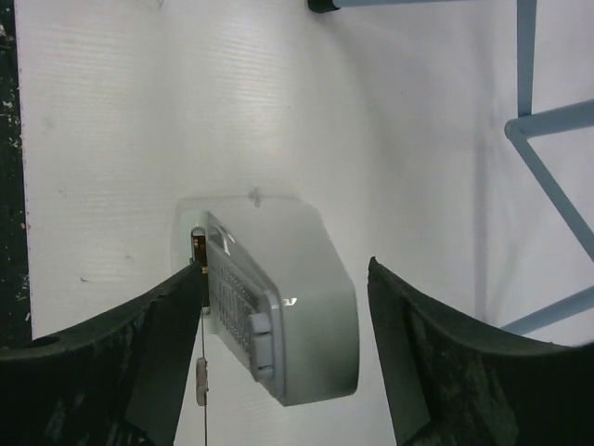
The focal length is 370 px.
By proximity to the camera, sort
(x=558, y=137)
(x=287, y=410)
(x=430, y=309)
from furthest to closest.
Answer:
1. (x=558, y=137)
2. (x=287, y=410)
3. (x=430, y=309)

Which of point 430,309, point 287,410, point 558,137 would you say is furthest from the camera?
point 558,137

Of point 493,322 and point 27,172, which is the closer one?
point 27,172

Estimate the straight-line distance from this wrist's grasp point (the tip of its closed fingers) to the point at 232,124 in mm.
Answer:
179

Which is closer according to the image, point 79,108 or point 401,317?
point 401,317

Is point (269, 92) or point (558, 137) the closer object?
point (269, 92)

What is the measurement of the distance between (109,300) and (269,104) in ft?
0.65

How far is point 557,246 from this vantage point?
379mm

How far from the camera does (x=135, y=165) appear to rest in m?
0.28

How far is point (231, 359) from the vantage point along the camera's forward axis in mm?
303

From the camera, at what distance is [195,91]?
0.923 ft

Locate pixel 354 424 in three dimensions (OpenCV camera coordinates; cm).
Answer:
(5.0, 18.4, 33.4)

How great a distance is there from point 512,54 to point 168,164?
0.34 meters

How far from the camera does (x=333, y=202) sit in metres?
0.32

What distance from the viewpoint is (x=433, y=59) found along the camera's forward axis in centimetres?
32.9

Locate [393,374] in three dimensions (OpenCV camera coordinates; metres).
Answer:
(0.029, 0.047, 0.114)

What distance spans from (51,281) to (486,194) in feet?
1.26

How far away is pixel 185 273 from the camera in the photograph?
13.3 cm

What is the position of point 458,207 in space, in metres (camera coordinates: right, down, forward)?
(0.151, -0.017, 0.346)

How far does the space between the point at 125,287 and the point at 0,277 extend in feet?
0.28

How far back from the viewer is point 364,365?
13.12 inches

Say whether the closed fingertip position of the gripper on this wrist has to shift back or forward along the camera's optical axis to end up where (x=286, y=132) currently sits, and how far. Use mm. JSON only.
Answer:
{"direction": "forward", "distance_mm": 152}

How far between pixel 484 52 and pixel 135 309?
0.38 meters

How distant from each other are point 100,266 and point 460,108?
1.114 feet

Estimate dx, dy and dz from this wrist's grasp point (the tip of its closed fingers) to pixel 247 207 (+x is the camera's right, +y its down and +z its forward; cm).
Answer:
(-3.6, -3.4, 14.8)

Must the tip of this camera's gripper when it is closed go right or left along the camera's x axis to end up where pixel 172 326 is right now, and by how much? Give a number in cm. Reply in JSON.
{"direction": "left", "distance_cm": 3.3}

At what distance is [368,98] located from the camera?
31.6 centimetres
